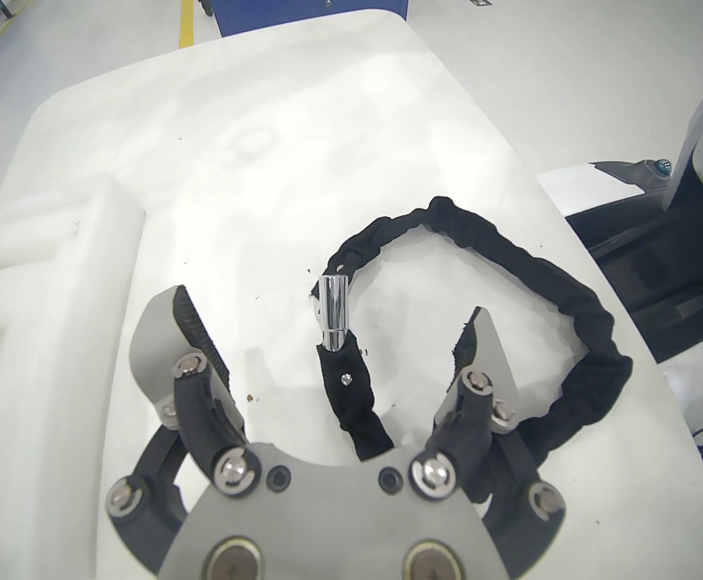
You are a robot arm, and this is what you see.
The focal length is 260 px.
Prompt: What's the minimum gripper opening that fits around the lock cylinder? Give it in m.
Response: 0.018 m

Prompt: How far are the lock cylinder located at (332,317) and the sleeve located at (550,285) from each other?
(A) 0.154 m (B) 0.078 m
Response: A

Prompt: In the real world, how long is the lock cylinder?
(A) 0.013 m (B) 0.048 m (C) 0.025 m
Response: B

